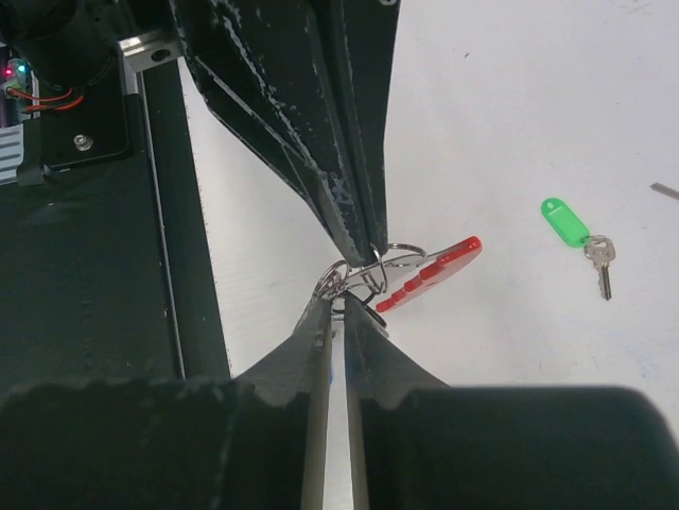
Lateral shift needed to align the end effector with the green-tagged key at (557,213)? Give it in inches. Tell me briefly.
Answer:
That's 7.2 inches right.
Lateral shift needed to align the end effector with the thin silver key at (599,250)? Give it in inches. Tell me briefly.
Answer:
That's 8.4 inches right.
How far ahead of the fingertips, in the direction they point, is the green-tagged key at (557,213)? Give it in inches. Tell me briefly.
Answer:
It's 6.6 inches.
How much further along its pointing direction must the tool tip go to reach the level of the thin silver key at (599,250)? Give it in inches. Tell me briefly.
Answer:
About 5.5 inches along the axis.
